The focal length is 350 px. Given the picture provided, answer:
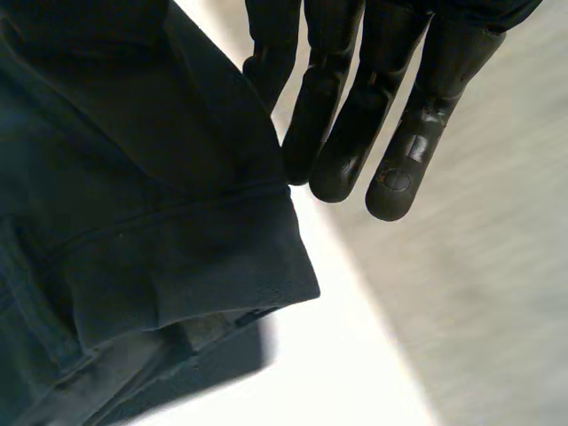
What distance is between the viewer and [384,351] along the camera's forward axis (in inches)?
20.46

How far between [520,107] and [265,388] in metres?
0.51

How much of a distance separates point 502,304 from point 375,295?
7.47 inches

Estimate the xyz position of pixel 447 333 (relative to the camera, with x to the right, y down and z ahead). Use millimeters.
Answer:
(278, 205, 578)

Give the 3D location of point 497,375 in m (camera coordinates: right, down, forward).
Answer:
(0.342, 0.262, 0.547)

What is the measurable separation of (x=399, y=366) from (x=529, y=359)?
7.60 inches

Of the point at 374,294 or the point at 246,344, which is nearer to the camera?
the point at 246,344

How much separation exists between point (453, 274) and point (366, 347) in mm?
200

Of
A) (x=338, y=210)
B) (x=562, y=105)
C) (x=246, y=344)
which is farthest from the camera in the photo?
(x=338, y=210)

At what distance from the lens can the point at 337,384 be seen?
1.283ft

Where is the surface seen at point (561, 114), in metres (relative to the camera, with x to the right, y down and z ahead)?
(0.384, -0.132, 0.474)

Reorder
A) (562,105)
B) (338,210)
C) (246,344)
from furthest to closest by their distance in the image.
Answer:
(338,210) > (562,105) > (246,344)

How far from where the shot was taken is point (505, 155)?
0.51 meters

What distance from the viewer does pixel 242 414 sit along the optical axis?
27.5 cm

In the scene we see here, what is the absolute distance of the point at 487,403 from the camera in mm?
558

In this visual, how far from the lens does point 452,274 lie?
56.5cm

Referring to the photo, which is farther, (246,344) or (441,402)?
(441,402)

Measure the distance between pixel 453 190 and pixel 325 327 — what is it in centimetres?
30.8

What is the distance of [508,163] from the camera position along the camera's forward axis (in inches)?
20.12

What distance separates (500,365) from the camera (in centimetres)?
54.3

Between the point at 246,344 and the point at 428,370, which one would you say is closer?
the point at 246,344

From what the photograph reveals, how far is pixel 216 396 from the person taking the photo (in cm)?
26.6

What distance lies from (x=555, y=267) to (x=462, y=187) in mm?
167
